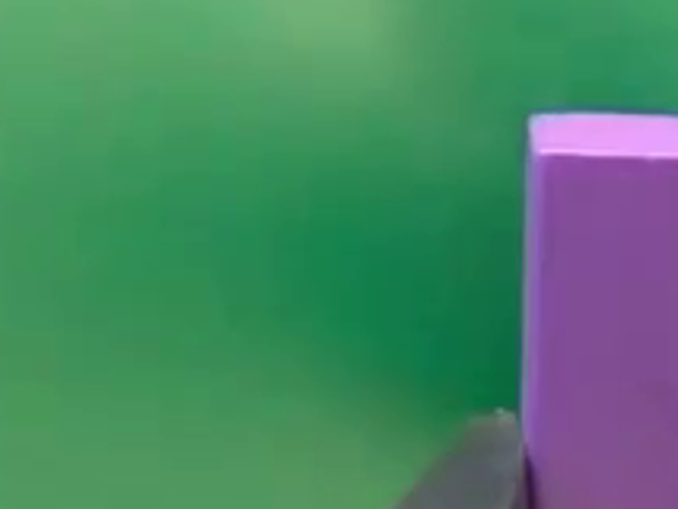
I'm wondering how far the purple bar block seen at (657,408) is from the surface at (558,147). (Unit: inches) 1.0 inches
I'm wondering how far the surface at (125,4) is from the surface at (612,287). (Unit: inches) 2.1 inches
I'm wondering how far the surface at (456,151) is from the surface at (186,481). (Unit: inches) 1.9 inches
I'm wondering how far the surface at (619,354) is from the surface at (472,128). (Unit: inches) 1.1 inches
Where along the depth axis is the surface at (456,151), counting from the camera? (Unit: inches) 4.0 inches
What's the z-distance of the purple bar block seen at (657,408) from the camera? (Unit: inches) 3.5 inches
